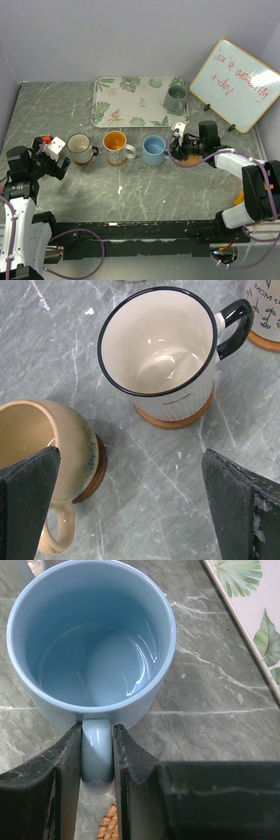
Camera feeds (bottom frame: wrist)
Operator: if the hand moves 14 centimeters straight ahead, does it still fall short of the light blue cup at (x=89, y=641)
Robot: nope
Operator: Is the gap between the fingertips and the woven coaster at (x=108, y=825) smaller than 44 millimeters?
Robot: nope
